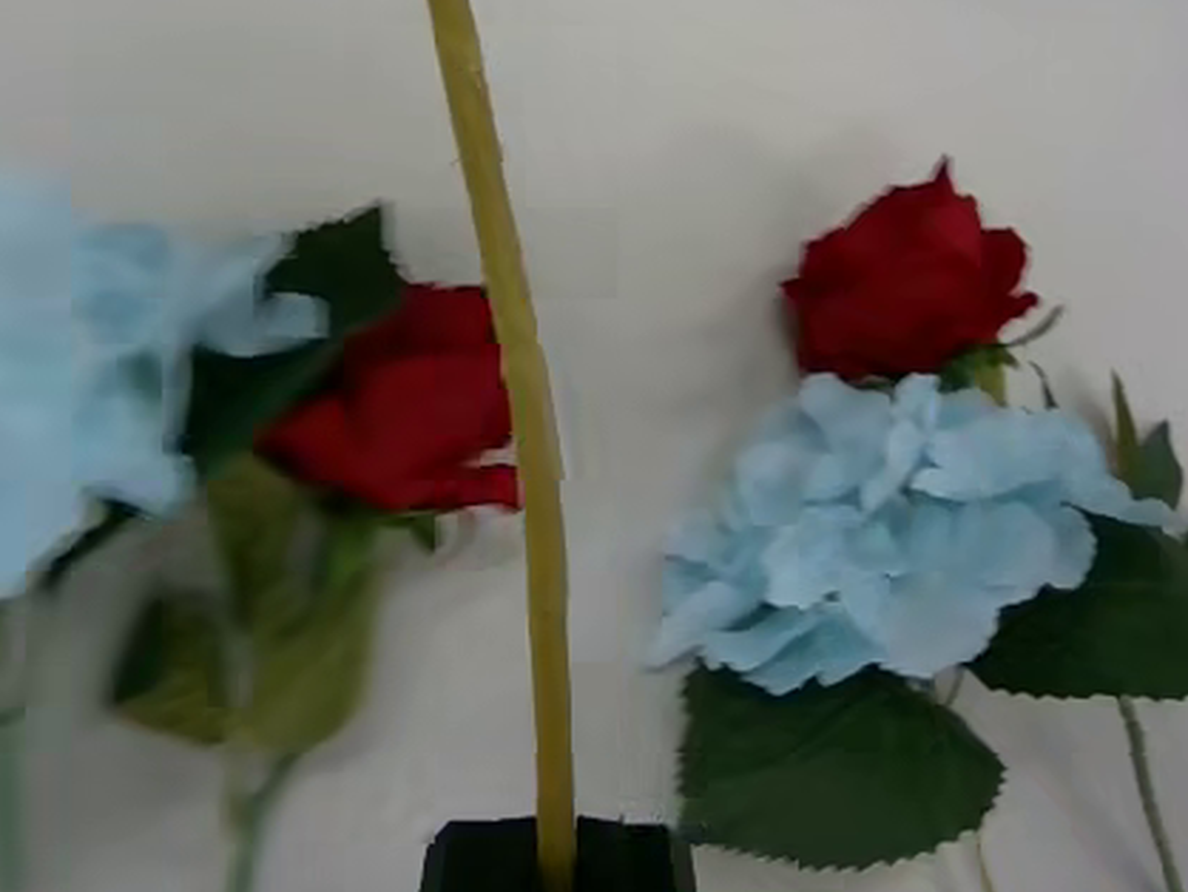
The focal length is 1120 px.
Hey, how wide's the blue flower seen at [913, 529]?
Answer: 13 centimetres.
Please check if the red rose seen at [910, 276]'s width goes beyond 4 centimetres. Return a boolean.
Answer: True
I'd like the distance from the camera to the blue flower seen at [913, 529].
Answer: 33 centimetres.
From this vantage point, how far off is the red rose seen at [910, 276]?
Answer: 37 centimetres.
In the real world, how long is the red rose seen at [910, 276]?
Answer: 8 centimetres.
